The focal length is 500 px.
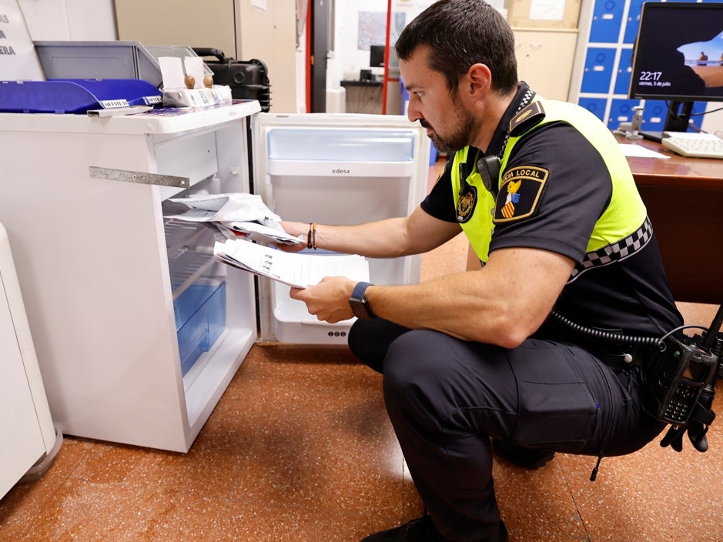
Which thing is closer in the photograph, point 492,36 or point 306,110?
point 492,36

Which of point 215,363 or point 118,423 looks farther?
point 215,363

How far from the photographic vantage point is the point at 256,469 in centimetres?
128

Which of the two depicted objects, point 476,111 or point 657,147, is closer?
point 476,111

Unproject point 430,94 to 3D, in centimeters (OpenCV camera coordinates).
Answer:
(14, -36, 101)

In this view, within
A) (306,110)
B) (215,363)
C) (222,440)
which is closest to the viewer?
(222,440)

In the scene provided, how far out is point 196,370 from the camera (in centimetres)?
161

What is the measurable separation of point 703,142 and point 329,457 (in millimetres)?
1543

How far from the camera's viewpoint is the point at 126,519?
1120 mm

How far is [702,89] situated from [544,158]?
4.89 ft

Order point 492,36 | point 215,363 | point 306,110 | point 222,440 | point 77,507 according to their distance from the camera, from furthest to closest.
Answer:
point 306,110
point 215,363
point 222,440
point 77,507
point 492,36

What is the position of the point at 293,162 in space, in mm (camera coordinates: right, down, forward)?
(-204, -328, 1489)

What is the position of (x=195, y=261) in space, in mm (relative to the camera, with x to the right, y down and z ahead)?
(-551, -32, 1635)

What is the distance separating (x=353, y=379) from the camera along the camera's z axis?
1.69 m

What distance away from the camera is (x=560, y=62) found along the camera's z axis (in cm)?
465

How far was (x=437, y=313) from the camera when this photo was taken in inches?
35.7

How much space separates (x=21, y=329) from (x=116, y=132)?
1.59ft

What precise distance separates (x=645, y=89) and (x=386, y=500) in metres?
1.74

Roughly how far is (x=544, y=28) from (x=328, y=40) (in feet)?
7.66

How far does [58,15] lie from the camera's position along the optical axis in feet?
4.82

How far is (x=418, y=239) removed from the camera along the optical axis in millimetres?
1354

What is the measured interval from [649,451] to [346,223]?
3.70ft

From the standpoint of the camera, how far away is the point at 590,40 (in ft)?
14.6
